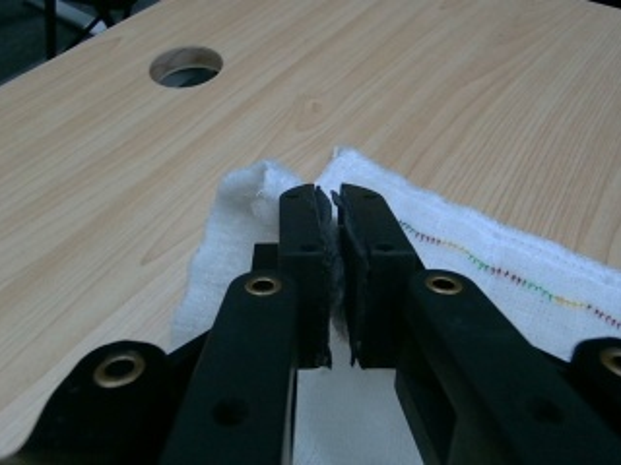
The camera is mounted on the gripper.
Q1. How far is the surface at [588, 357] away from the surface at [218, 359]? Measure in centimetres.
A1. 5.5 cm

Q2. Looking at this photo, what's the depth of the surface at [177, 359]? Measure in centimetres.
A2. 6.9 cm

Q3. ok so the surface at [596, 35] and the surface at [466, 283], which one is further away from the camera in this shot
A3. The surface at [596, 35]

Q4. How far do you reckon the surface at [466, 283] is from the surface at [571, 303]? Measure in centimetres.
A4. 13.2 cm

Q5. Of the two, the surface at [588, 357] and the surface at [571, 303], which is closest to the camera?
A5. The surface at [588, 357]

